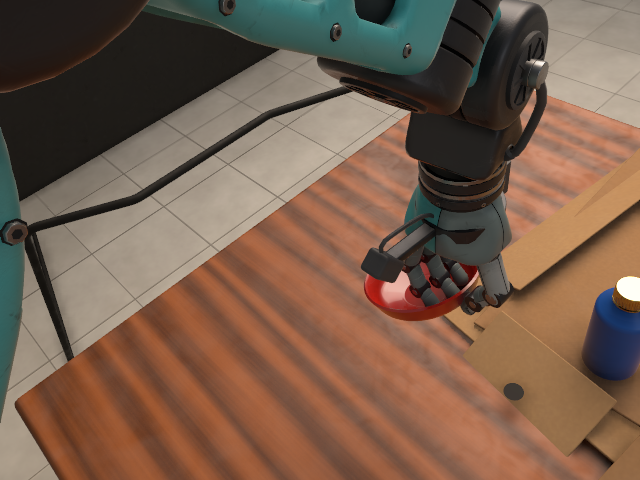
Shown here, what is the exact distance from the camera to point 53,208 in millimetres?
2233

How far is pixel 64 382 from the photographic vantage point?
77.9 centimetres

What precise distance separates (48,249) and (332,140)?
1.110m

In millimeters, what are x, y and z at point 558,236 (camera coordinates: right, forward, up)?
(328, 809, 5)

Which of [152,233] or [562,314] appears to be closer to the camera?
[562,314]

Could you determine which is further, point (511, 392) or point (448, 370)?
point (448, 370)

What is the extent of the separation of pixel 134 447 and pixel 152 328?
17.3cm

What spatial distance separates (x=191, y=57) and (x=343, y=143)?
0.804 metres

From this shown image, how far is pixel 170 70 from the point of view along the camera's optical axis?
2.476 m

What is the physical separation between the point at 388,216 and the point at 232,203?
1.276 metres

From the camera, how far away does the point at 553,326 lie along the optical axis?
71.8 cm

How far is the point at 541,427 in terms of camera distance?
25.47 inches

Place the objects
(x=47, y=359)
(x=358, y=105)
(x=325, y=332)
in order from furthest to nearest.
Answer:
(x=358, y=105), (x=47, y=359), (x=325, y=332)

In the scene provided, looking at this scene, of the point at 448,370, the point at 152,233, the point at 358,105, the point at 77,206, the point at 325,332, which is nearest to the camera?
the point at 448,370

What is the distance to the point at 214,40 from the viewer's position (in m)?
2.555

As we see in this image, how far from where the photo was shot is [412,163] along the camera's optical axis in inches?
38.75

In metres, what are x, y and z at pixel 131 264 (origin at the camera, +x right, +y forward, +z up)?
(-0.631, 1.967, -0.082)

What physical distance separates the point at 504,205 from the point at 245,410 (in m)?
0.433

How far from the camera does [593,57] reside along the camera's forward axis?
2.416 metres

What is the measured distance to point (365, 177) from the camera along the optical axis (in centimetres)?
97.7

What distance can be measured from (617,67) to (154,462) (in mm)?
2357

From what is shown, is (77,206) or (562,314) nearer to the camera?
(562,314)

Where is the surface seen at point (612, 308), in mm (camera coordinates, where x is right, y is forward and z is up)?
(299, 601, -70)
